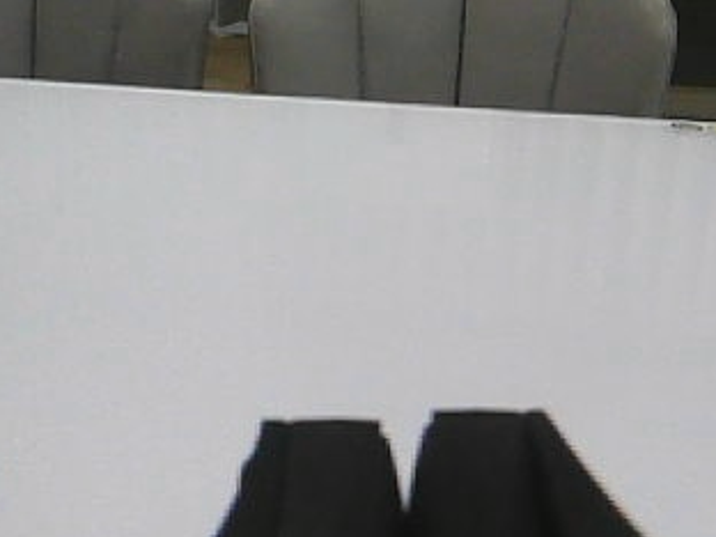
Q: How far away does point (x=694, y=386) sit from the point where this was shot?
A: 52.4 centimetres
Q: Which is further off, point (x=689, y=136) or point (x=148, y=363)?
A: Point (x=689, y=136)
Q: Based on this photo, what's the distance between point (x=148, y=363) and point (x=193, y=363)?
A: 2.1 centimetres
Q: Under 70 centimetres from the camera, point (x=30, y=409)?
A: Yes
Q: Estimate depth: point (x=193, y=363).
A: 52.6 centimetres
